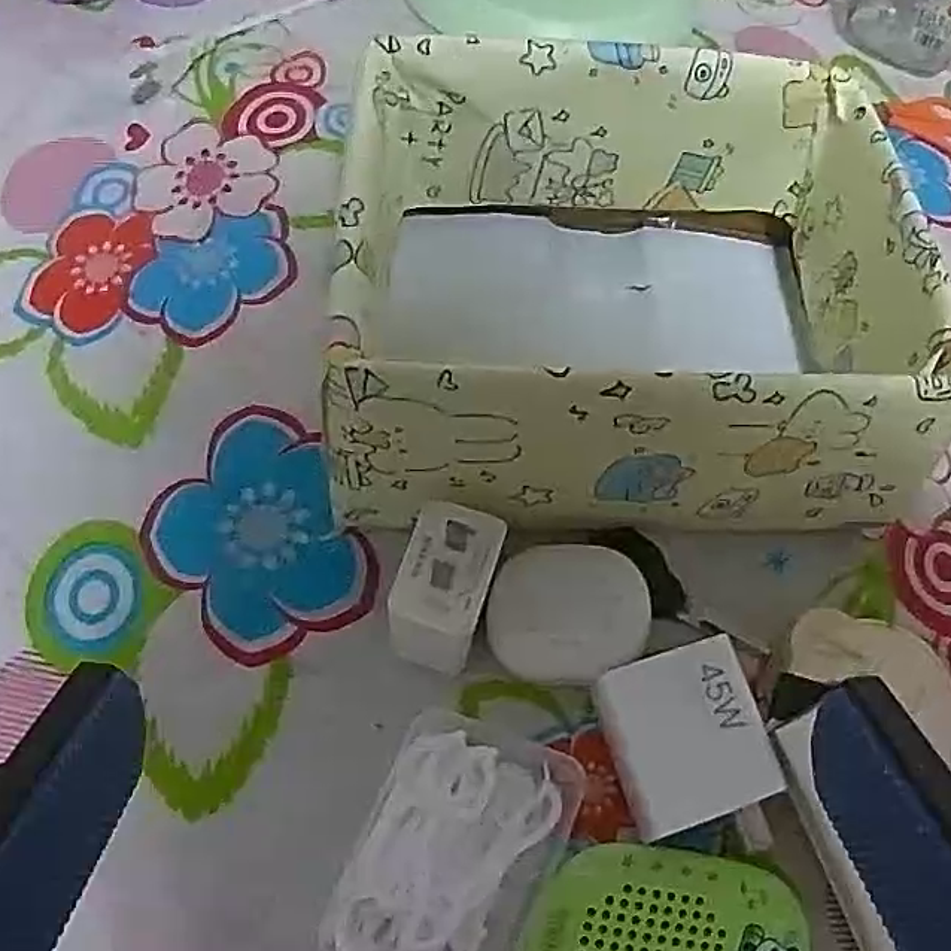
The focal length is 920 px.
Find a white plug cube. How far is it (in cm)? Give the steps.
Location: (450, 555)
Endpoints: (396, 571), (485, 600)
Size in pixels = sqrt((485 - 396)**2 + (600 - 571)**2) = 94 px
Real size ~ 2.8 cm
Depth = focal length * real size / size in pixels = 920 * 2.8 / 94 = 27.4 cm
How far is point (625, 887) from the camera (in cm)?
25.6
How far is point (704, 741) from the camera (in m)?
0.263
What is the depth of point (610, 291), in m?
0.374
